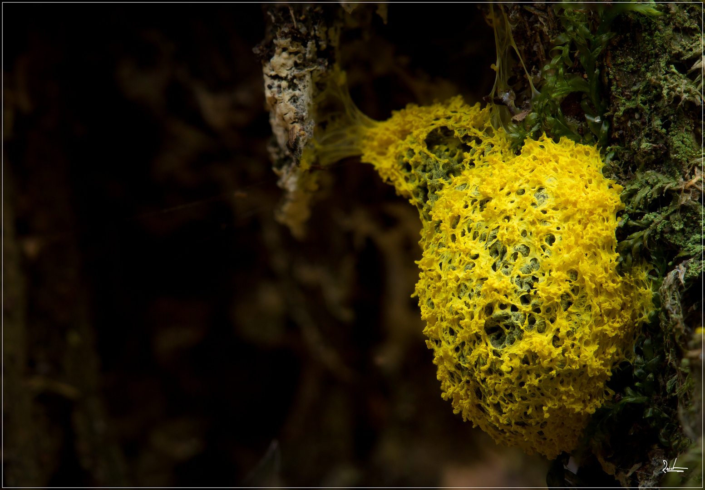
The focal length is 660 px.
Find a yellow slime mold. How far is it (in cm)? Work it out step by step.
Location: (511, 268)
Edge pixels: (438, 105), (579, 438)
Size in the image = √((579 − 438)² + (438 − 105)²) = 362 px
True size ≈ 6.0 cm
Depth = focal length × true size / size in the image = 660 × 6.0 / 362 = 10.9 cm
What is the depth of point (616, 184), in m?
0.111
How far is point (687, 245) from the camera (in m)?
0.106
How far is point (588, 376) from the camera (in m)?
0.107
